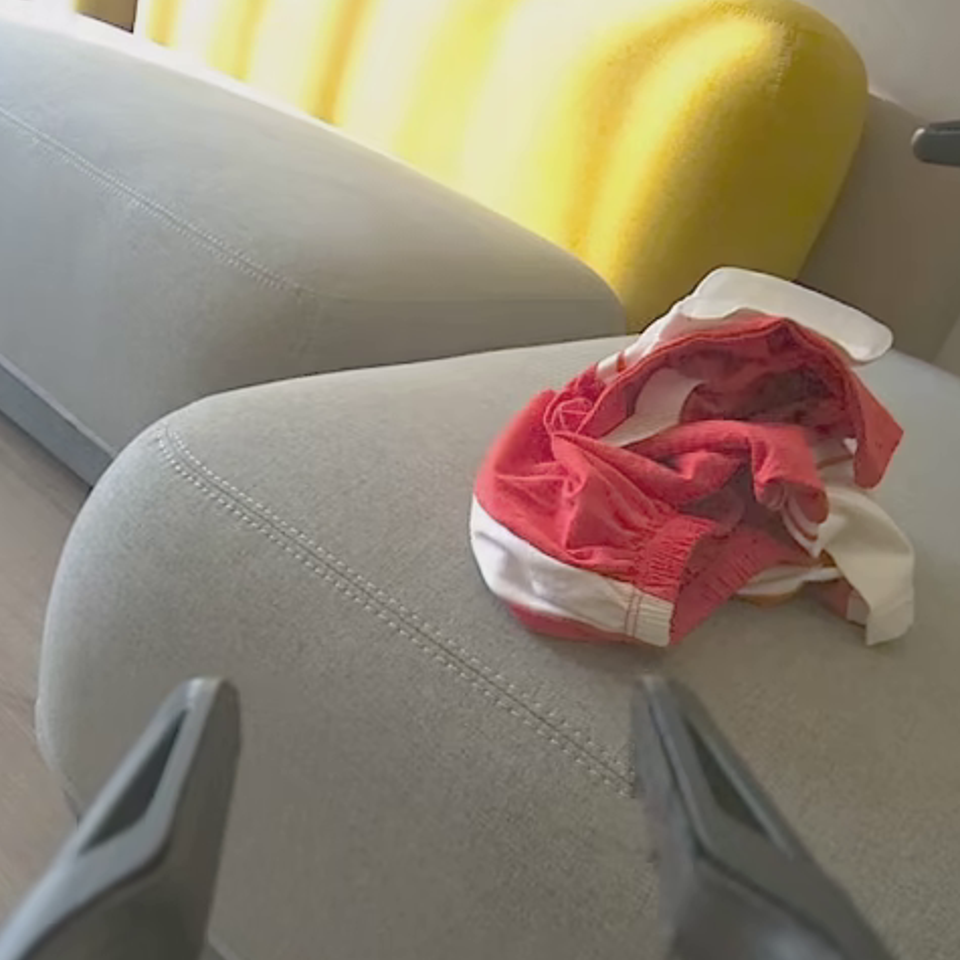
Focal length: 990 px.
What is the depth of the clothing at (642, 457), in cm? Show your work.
Real span ≈ 18.7 cm
Edge pixels: (485, 459), (891, 455)
Span in pixels = sqrt((891 - 485)^2 + (459 - 455)^2) = 406 px
Distance from the camera = focal length * real span / span in pixels = 990 * 18.7 / 406 = 45.6 cm
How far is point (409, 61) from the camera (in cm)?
124.6
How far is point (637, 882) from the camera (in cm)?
36.4
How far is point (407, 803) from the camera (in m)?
0.413
